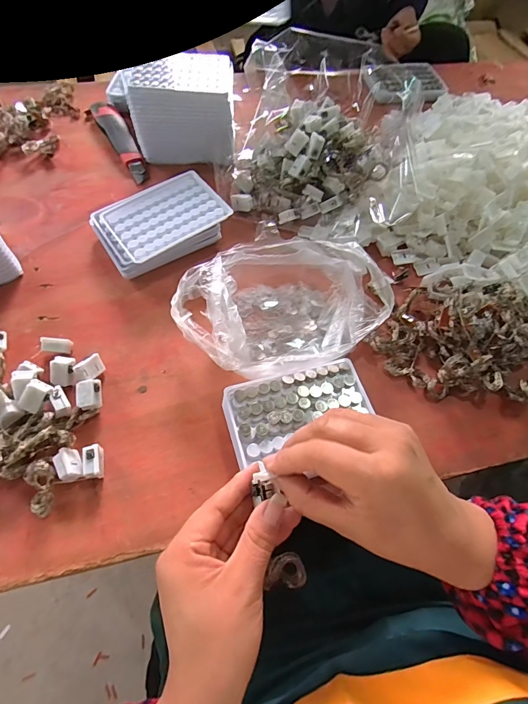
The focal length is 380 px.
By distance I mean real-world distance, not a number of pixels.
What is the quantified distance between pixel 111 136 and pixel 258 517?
0.566 m

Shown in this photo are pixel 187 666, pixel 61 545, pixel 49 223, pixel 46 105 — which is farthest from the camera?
pixel 46 105

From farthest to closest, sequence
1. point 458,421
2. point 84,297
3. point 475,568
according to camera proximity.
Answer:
point 84,297, point 458,421, point 475,568

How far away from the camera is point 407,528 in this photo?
218 mm

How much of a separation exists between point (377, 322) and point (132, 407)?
0.259m

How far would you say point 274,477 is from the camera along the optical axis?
249mm

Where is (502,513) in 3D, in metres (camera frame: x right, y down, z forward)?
(0.159, 0.107, 0.252)

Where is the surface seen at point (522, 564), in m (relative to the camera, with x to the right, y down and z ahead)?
(0.154, 0.127, 0.226)

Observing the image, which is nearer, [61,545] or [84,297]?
[61,545]

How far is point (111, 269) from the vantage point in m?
0.447

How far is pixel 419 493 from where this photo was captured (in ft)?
0.723

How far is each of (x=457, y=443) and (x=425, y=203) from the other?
291mm

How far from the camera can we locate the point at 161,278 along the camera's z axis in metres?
0.444

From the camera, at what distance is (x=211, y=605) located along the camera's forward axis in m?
0.220

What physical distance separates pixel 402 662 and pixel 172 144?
0.600m

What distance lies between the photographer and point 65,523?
1.045 feet

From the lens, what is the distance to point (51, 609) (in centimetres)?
71.6

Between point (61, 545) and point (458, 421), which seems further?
point (458, 421)

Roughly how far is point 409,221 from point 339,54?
20.6 cm

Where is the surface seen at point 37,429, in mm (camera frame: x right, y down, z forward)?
(-200, 68, 333)

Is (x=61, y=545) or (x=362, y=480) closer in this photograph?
(x=362, y=480)

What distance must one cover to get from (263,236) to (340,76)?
21.7 centimetres

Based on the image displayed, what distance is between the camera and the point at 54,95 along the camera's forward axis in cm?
58.8
